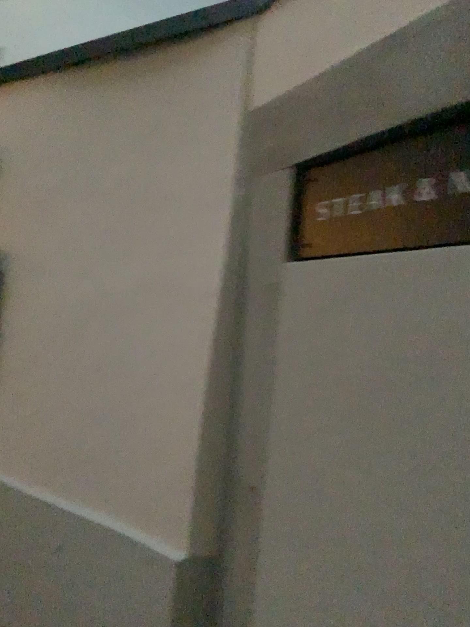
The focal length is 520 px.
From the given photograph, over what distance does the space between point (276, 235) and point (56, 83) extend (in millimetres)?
1482

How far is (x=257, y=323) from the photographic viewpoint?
1660mm

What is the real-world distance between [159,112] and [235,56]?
385 millimetres

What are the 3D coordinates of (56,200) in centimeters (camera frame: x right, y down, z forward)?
(-79, -47, 234)

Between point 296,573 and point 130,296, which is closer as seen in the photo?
point 296,573

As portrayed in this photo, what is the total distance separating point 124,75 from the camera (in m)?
2.20

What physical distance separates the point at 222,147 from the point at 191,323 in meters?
0.63

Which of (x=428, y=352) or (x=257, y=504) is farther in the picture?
(x=257, y=504)

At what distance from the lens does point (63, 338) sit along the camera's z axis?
2191 mm

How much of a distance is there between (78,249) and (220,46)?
98 cm

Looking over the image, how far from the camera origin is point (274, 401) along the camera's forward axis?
1548mm

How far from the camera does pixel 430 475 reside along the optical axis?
1.05 meters

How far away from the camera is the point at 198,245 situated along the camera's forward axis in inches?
72.9

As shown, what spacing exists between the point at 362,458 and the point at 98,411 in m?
1.15

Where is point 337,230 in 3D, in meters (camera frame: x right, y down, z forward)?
(0.28, -0.21, 1.43)

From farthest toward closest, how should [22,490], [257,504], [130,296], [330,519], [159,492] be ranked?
[22,490] → [130,296] → [159,492] → [257,504] → [330,519]

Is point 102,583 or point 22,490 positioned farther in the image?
point 22,490

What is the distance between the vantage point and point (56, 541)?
2.03 m

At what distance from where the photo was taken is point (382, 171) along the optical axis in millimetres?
1336

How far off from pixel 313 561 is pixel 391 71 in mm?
1227

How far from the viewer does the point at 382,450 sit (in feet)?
3.85

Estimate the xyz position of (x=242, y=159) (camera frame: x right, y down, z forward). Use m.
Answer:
(0.03, -0.50, 1.78)

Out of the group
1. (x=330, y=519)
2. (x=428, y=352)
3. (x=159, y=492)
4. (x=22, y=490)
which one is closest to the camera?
(x=428, y=352)
